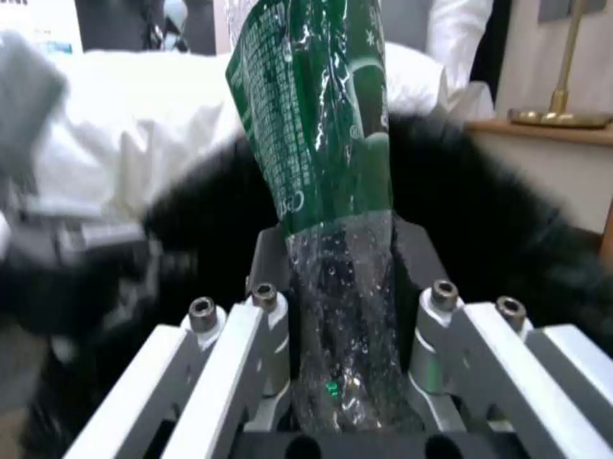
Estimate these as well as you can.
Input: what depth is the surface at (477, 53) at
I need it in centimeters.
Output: 113.3 cm
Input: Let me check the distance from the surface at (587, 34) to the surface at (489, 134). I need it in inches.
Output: 16.6 in
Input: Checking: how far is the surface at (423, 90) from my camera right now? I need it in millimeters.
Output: 762 mm
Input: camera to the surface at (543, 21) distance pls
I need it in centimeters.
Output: 104.4 cm
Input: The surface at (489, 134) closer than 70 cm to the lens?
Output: No
